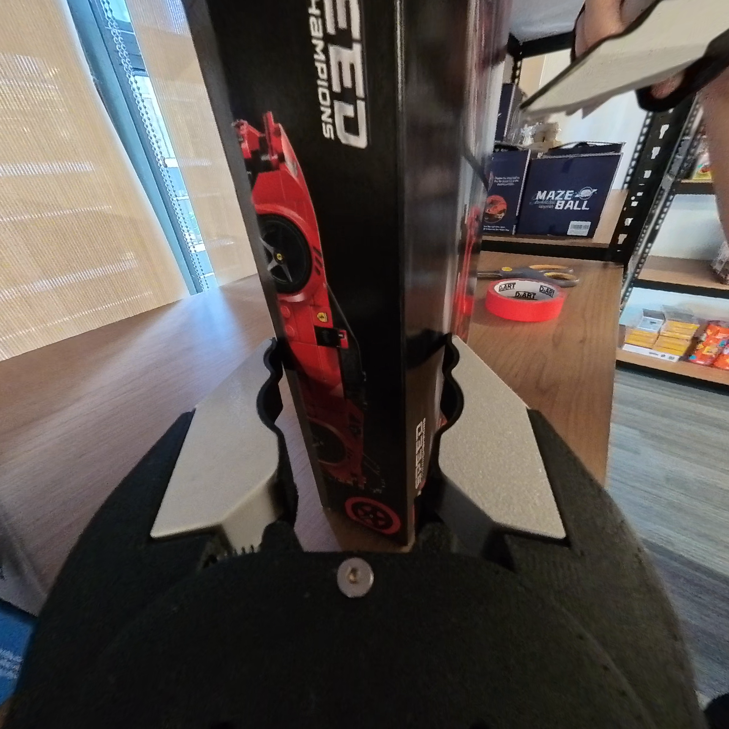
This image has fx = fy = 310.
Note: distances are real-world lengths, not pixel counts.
The straight-line distance between pixel (600,507) and pixel (728,123) is 12.6 inches.
The straight-line distance between pixel (384,443) and pixel (313,34) is 4.8 inches.
The straight-line distance between pixel (552,131) and pixel (481,0) is 70.3 inches.
Out of pixel (384,443) and pixel (476,260), closest to the camera is pixel (384,443).
The distance from the camera to pixel (728,123) exceeds that to pixel (481,0) by 4.8 inches.
